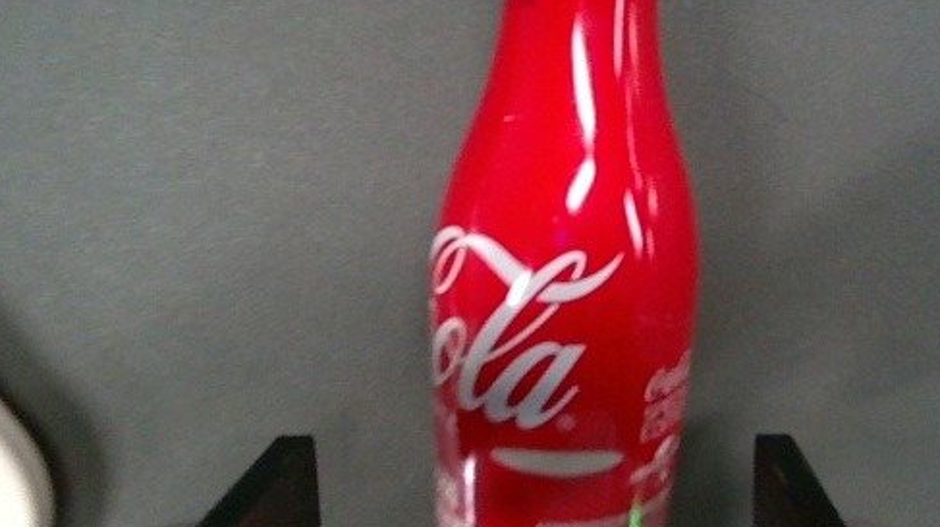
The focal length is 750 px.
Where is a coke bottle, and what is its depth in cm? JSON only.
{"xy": [562, 246], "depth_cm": 11.8}
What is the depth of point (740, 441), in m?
0.181
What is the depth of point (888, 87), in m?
0.163
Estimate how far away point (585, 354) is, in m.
0.119
